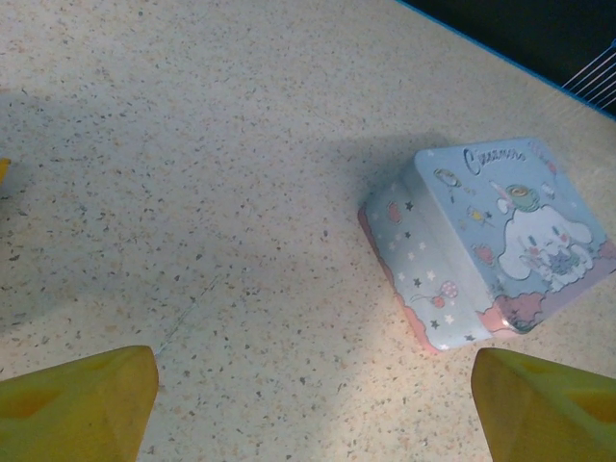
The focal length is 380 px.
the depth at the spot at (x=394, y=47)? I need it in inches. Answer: That's 17.9 inches.
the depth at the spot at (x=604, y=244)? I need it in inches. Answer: That's 11.6 inches.
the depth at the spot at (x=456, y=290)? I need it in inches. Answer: That's 9.1 inches.
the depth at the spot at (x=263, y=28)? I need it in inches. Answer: That's 14.3 inches.
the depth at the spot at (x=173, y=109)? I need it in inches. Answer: That's 10.7 inches.
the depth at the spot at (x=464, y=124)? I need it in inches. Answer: That's 17.3 inches.
